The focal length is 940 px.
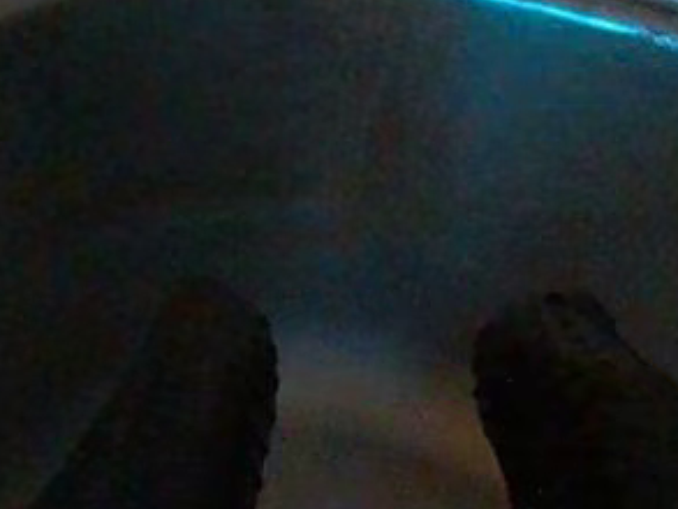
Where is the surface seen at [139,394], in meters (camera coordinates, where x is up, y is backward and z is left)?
(-0.012, -0.077, 0.017)

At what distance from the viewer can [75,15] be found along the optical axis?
0.238m

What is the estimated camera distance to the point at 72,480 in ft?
0.221

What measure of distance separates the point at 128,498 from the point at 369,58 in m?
0.245

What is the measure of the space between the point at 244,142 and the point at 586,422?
230 millimetres

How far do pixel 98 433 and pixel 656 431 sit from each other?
1.73 inches

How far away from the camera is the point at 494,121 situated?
0.981 feet

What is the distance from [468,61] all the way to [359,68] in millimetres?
34

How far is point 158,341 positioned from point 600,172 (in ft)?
0.772

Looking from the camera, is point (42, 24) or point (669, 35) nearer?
point (42, 24)

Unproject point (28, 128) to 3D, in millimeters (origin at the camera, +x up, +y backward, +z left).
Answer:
(32, -231, 78)

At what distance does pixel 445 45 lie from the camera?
293 millimetres

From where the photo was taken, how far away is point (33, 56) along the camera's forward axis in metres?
0.228

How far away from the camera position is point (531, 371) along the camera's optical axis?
9.0 cm

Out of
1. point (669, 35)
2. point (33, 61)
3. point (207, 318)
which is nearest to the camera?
point (207, 318)

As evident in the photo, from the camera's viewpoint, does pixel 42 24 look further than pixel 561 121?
No

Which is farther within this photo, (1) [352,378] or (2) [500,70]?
(1) [352,378]

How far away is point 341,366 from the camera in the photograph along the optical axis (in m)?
0.344

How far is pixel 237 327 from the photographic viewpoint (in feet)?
0.302

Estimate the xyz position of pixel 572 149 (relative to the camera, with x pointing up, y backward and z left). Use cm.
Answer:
(3.3, -29.6, -7.4)

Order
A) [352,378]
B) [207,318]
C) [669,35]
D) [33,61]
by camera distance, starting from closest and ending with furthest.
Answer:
1. [207,318]
2. [33,61]
3. [669,35]
4. [352,378]

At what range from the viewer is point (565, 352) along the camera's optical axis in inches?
3.45
